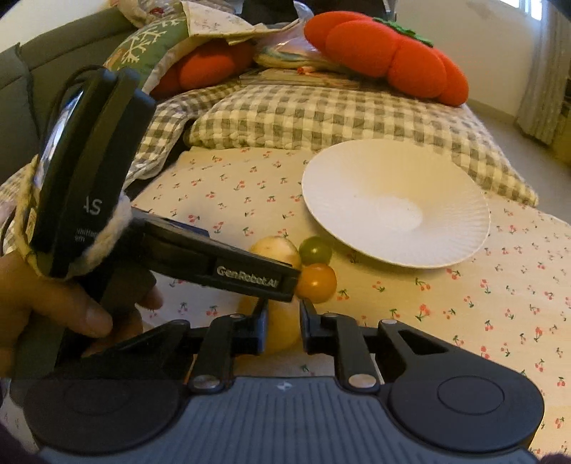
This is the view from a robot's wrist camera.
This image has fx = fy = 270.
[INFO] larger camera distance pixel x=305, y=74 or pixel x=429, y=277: pixel x=305, y=74
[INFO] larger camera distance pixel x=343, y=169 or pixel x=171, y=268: pixel x=343, y=169
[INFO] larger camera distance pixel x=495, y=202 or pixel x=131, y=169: pixel x=131, y=169
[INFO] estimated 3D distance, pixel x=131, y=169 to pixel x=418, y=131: 0.43 meters
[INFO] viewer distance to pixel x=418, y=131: 0.33 meters
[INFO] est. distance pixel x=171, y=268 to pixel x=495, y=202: 0.40 meters
